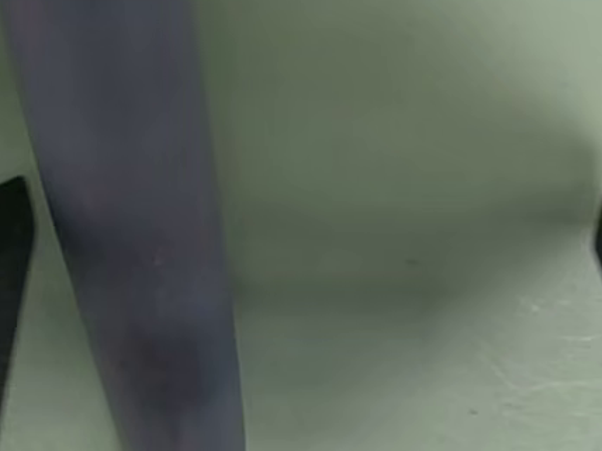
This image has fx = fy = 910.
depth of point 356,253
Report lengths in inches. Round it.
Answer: 5
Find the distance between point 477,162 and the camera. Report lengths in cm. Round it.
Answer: 14
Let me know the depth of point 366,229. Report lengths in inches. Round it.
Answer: 5
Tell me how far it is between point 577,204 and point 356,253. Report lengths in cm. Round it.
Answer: 3
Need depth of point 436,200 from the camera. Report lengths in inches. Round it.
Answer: 5
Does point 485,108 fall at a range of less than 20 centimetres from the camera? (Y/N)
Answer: Y.
